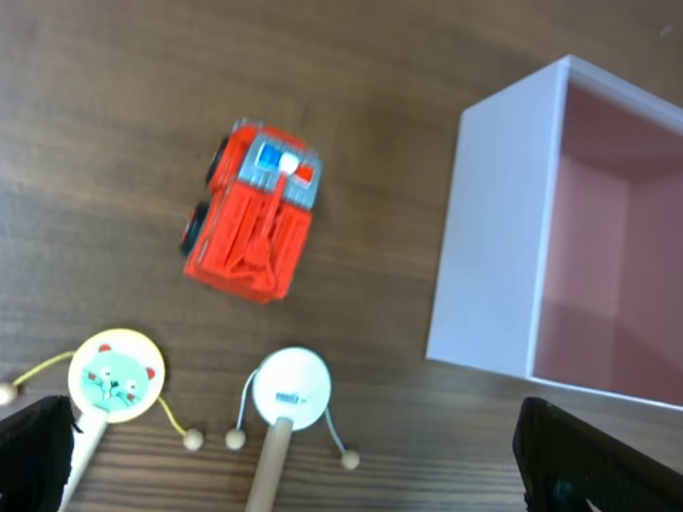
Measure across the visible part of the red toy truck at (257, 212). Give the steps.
True size ≈ 5.2 cm
Opposite edges: (212, 196), (307, 230)
Apparent size = √((307 − 212)² + (230 − 196)²) = 101 px
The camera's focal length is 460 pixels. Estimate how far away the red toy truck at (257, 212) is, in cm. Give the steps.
Distance = focal length × true size ÷ apparent size = 460 × 5.2 ÷ 101 = 23.7 cm
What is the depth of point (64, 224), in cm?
25.8
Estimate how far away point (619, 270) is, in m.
0.401
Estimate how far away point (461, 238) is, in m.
0.321
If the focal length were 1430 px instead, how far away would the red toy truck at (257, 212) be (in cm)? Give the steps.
Distance = focal length × true size ÷ apparent size = 1430 × 5.2 ÷ 101 = 73.6 cm
